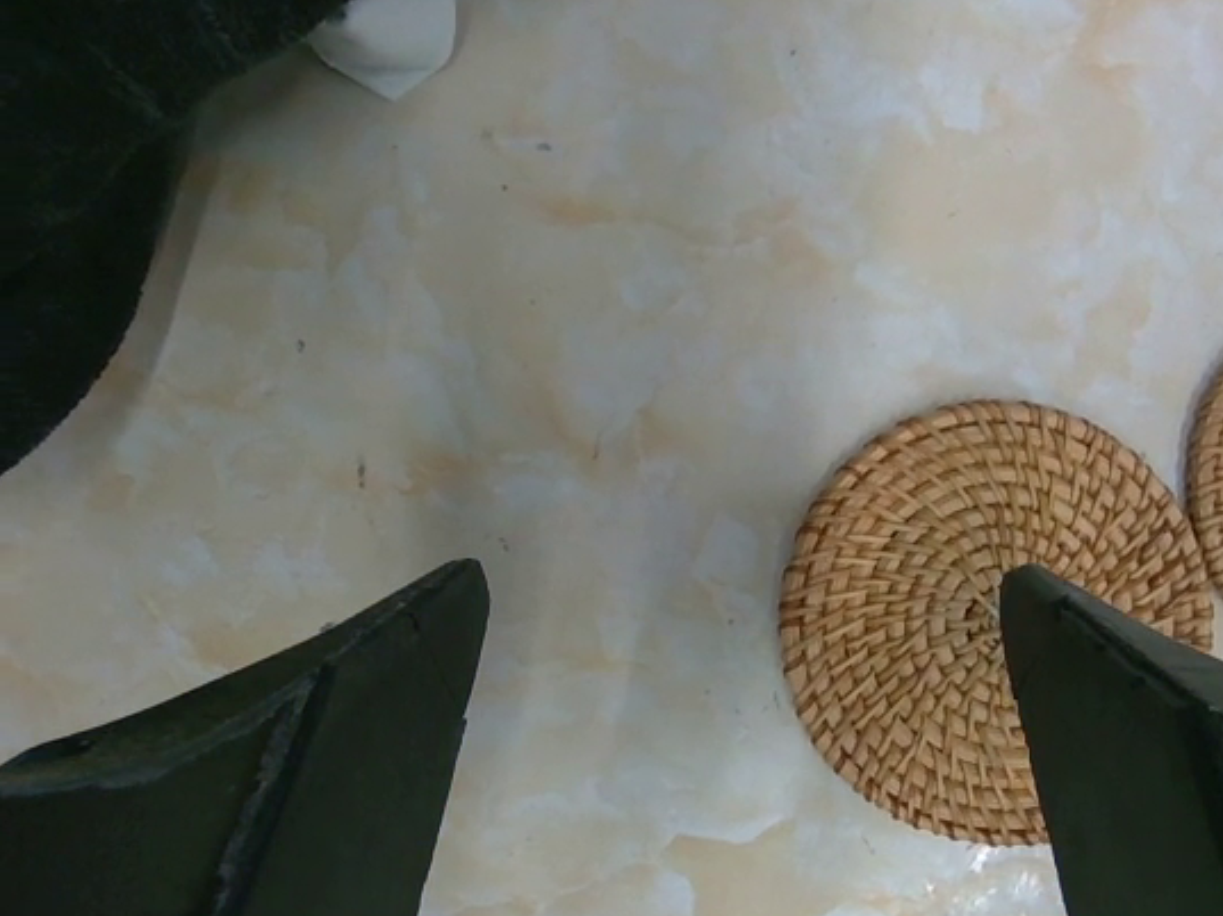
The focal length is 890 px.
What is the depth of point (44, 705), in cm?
20.3
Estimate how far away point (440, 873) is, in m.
0.206
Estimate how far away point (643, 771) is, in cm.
21.1
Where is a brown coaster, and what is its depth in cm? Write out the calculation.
Position in the image: (971, 493)
Edges: (842, 773), (1120, 445)
Size in the image = √((1120 − 842)² + (773 − 445)²) = 430 px
Actual size ≈ 10.5 cm
Depth = focal length × actual size ÷ size in the image = 890 × 10.5 ÷ 430 = 21.7 cm
